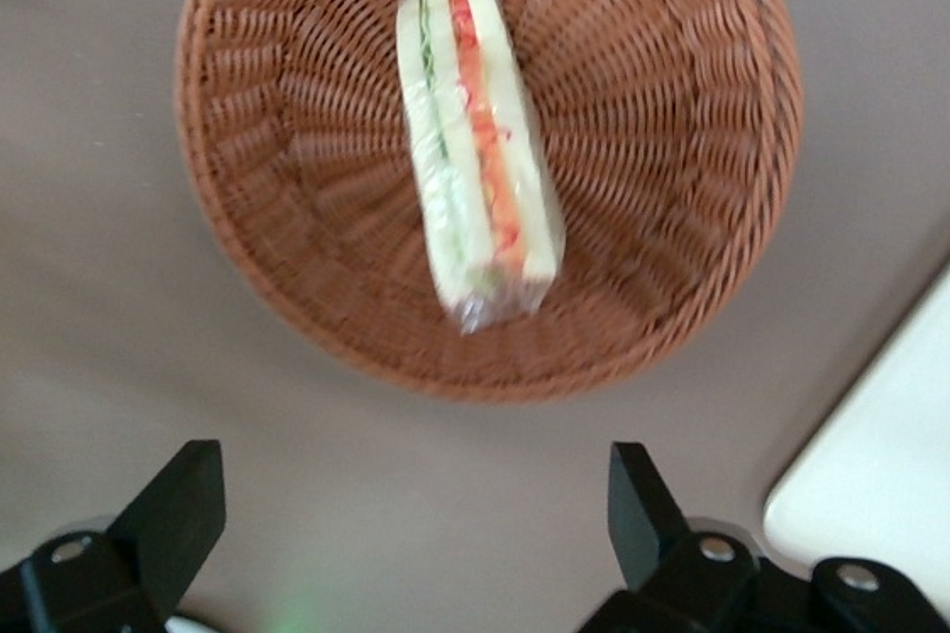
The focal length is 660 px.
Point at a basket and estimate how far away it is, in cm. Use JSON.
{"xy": [668, 29], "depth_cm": 31.5}
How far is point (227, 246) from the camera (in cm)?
35.3
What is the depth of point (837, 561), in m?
0.099
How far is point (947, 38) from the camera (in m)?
0.308
